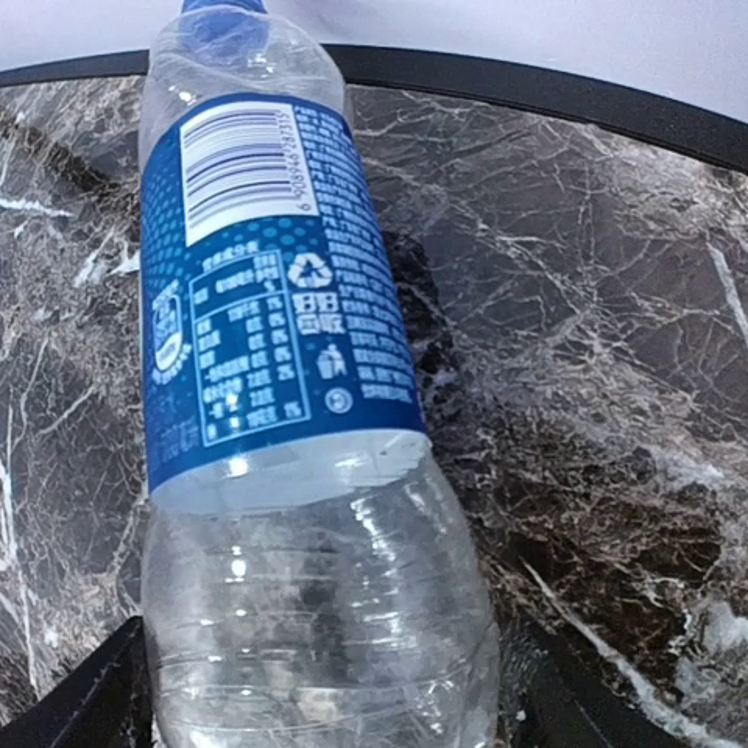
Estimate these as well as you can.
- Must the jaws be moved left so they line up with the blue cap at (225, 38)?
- yes
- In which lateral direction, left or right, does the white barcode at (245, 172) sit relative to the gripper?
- The answer is left.
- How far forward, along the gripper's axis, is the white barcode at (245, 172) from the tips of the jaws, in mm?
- Approximately 36 millimetres.
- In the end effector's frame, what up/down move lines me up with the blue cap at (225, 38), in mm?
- The TCP, moving up or down in the gripper's own frame to center on the blue cap at (225, 38), needs to go 113 millimetres up.
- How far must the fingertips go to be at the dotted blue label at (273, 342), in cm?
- Close to 5.9 centimetres.
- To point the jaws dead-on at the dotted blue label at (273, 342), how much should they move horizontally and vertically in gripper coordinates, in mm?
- You'd move 8 millimetres to the left and 57 millimetres up.
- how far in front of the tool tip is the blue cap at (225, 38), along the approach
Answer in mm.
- The blue cap at (225, 38) is 72 millimetres ahead.
